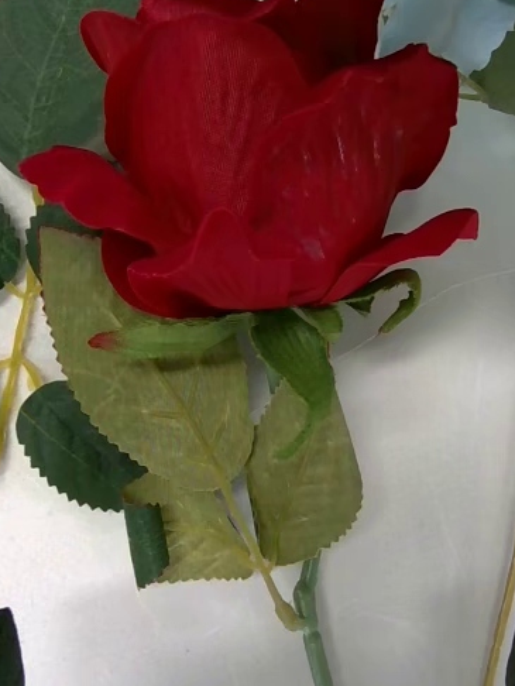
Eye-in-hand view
The depth of the spot at pixel [383, 627] is 16 centimeters.
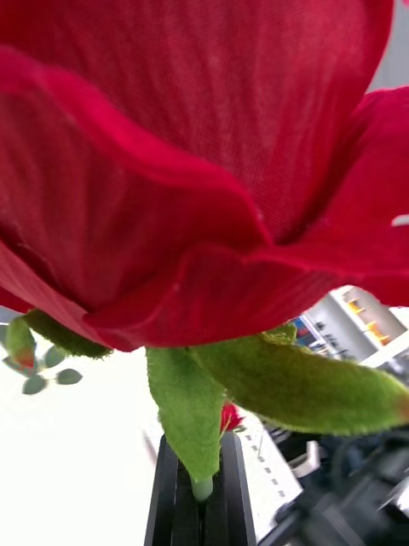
The depth of the spot at pixel [70, 499] is 41 centimeters.
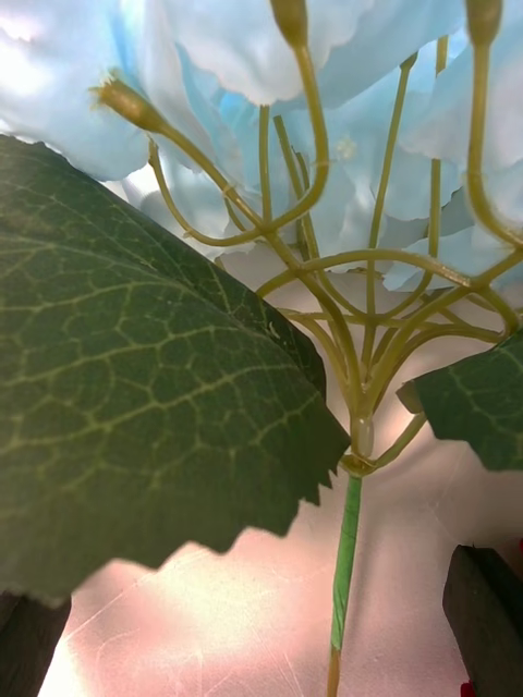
The depth of the spot at pixel [490, 514] is 11 centimeters.
